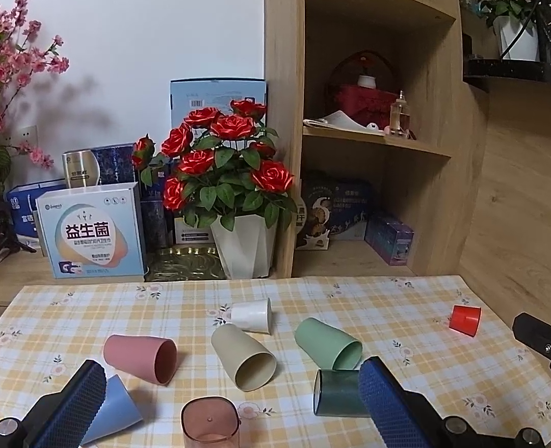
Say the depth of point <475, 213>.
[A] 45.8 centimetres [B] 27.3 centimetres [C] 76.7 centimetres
[C] 76.7 centimetres
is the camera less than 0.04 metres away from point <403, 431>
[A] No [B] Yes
[A] No
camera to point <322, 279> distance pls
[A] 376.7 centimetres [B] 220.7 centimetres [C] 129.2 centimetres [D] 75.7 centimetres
[D] 75.7 centimetres
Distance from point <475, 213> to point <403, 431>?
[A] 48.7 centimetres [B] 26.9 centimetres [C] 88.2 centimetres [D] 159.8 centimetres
[C] 88.2 centimetres
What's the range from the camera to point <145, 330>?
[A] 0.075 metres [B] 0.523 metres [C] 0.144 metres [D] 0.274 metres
[B] 0.523 metres
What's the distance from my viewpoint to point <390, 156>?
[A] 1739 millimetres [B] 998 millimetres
[B] 998 millimetres
